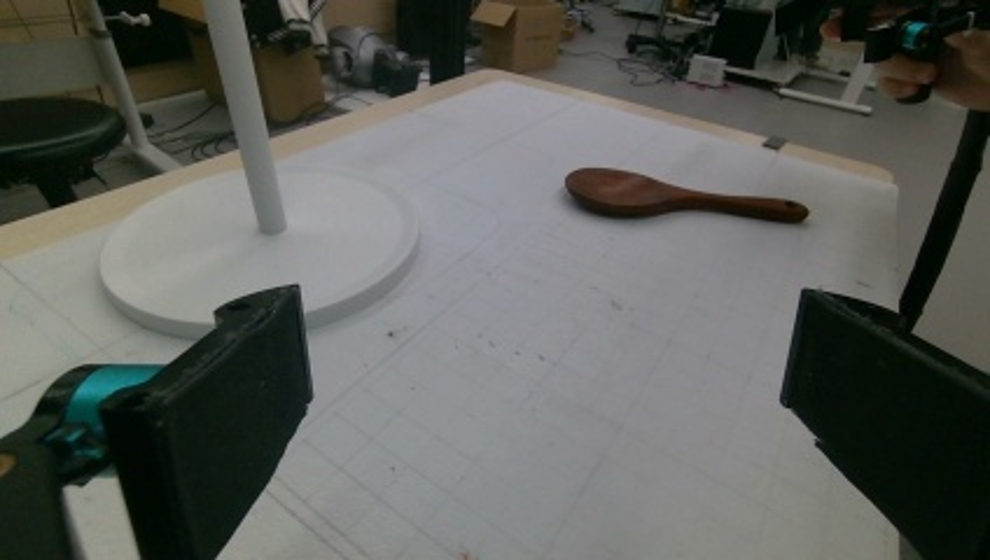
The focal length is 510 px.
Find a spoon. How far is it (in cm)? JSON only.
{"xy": [678, 197], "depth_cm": 44.1}
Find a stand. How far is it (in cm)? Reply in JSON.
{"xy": [265, 239], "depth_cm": 35.2}
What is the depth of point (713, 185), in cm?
49.9
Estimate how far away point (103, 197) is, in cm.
42.3
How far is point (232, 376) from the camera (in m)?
0.07
